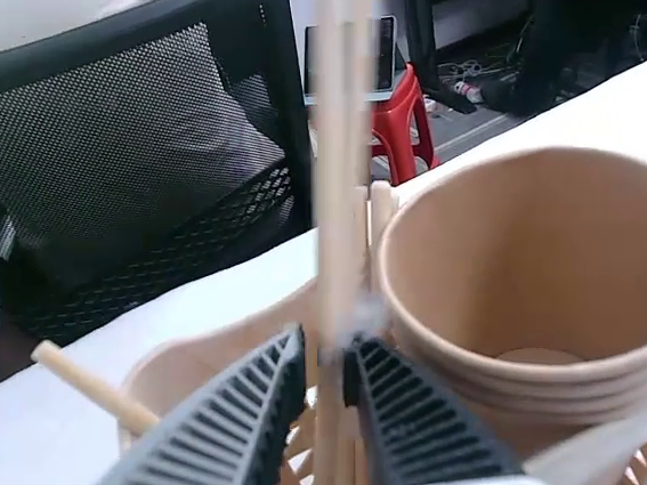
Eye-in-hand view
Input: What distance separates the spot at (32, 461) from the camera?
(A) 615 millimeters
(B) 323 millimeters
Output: (B) 323 millimeters
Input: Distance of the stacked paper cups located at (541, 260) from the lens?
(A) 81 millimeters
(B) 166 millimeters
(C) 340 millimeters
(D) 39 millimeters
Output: (B) 166 millimeters
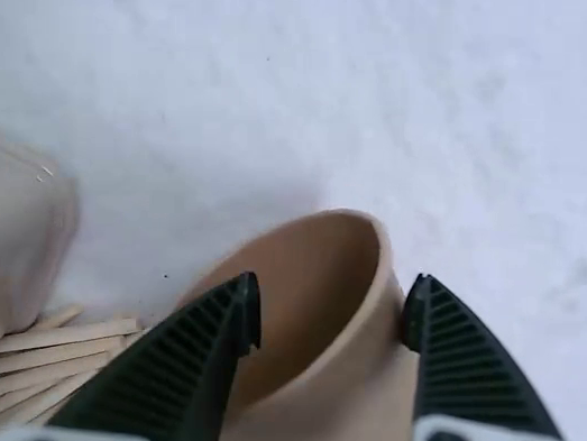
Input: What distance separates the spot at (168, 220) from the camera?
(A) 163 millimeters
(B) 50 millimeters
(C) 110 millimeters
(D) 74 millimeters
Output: (A) 163 millimeters
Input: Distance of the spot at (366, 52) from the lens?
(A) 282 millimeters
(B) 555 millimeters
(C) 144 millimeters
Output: (C) 144 millimeters
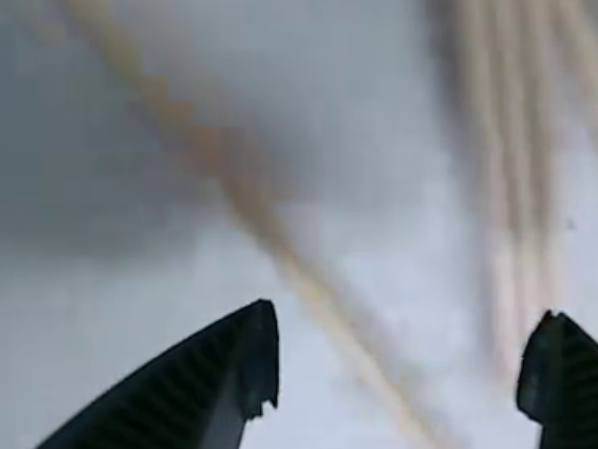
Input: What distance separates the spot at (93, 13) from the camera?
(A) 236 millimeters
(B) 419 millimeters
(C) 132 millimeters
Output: (C) 132 millimeters
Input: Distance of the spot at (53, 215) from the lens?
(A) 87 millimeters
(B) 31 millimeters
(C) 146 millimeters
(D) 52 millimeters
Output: (C) 146 millimeters
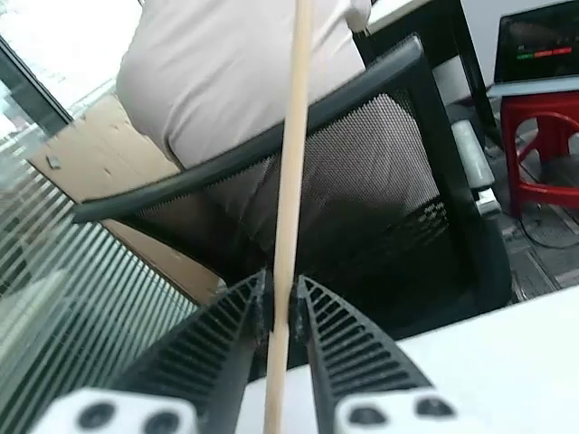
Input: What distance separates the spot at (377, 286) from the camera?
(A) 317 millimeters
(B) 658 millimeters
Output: (B) 658 millimeters
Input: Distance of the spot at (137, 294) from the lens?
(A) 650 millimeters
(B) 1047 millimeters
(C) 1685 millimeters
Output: (B) 1047 millimeters
